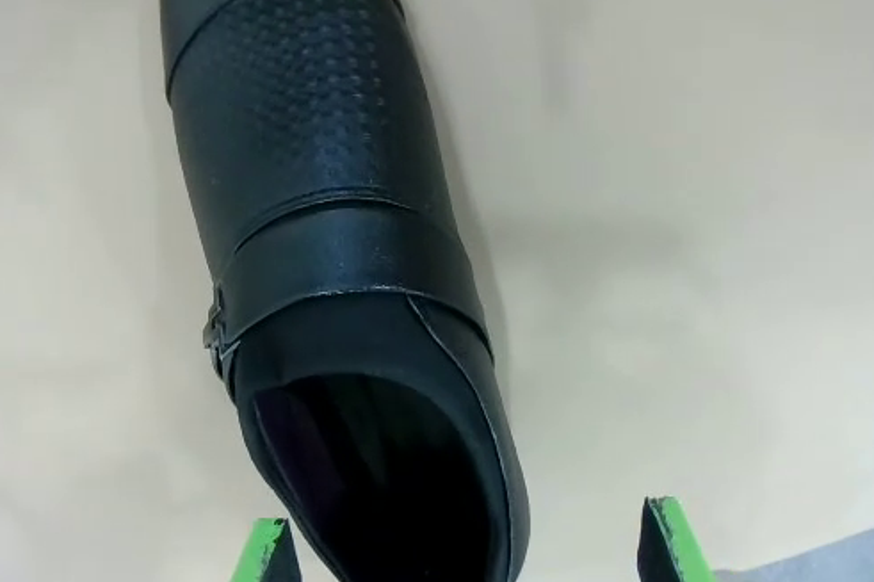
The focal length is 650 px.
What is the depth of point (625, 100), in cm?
21.1
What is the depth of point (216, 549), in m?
0.295
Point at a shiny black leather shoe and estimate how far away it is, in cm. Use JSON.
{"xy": [347, 335], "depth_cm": 14.0}
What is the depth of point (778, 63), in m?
0.200
